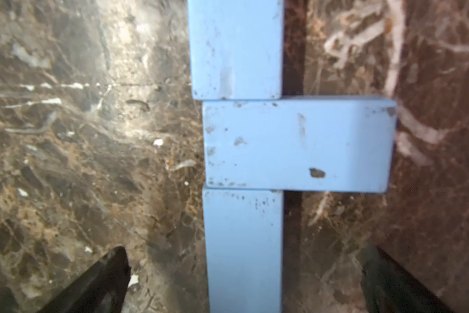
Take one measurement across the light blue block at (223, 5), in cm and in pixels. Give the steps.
Physical size: about 2.8 cm
Endpoints: (188, 5), (283, 5)
Size in pixels = 283 - 188 = 95 px
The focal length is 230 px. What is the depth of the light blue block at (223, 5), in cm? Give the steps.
Depth = focal length * physical size / size in pixels = 230 * 2.8 / 95 = 6.8 cm
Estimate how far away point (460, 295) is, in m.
0.10
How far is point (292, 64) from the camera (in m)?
0.08
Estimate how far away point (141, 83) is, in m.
0.09
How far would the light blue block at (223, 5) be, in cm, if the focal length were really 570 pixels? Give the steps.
Depth = focal length * physical size / size in pixels = 570 * 2.8 / 95 = 16.8 cm
